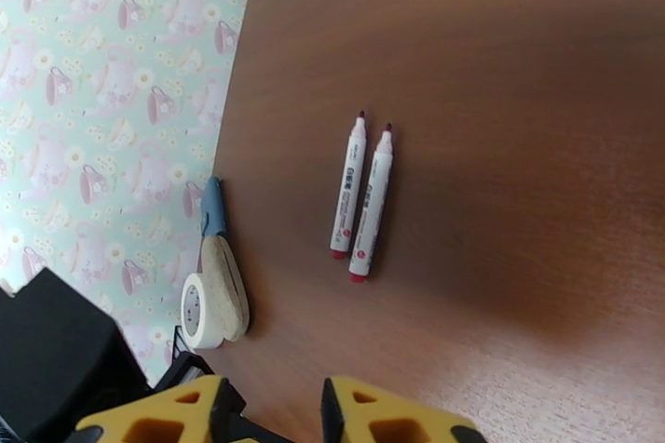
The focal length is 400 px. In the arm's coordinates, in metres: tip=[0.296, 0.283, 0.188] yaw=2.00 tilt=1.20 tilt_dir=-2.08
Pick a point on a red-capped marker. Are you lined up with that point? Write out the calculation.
Red-capped marker: pixel (376, 188)
Going straight down, the gripper lands at: (543, 329)
Offset right in the picture ≈ -0.116 m
Offset up in the picture ≈ 0.122 m
Picture right, in the arm's axes = (cos(yaw), sin(yaw)) = (cos(2.00), sin(2.00)) = (-0.416, 0.909)
Picture up, in the arm's axes = (-sin(yaw), cos(yaw)) = (-0.909, -0.416)
Move = offset right * picture right + offset up * picture up = -0.116 * (-0.416, 0.909) + 0.122 * (-0.909, -0.416) = (-0.063, -0.156) m
Goal = tip + move = (0.296, 0.283) + (-0.063, -0.156) = (0.233, 0.127) m
Distance to move = sqrt((-0.063)^2 + (-0.156)^2) = 0.168 m
Lined up (within 0.02 m)? 0.168 >= 0.02, so no
